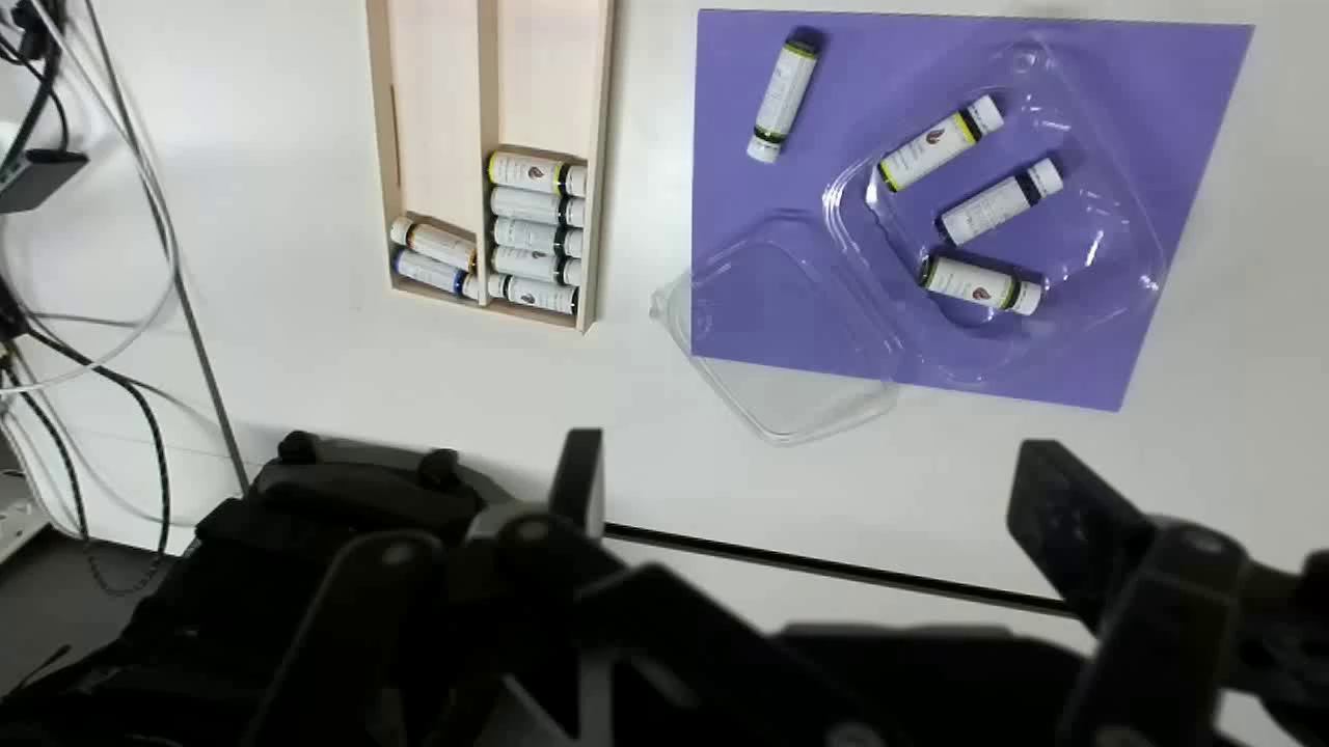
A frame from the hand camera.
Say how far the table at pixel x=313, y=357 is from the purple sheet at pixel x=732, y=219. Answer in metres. 0.438 metres
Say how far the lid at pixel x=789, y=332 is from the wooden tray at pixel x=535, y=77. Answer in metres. 0.271 metres
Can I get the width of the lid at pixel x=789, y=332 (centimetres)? 14.0 centimetres
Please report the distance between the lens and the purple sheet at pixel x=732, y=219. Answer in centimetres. 57.2 centimetres
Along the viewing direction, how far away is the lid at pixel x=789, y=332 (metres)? 0.606 metres
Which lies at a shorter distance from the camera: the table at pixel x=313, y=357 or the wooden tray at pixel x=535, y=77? the wooden tray
